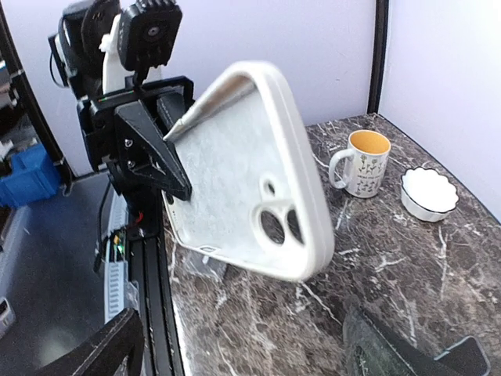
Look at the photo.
[INFO] the mug lateral side relative to the gripper: Right.
[INFO] the mug approach depth from the gripper tips: 375 millimeters.
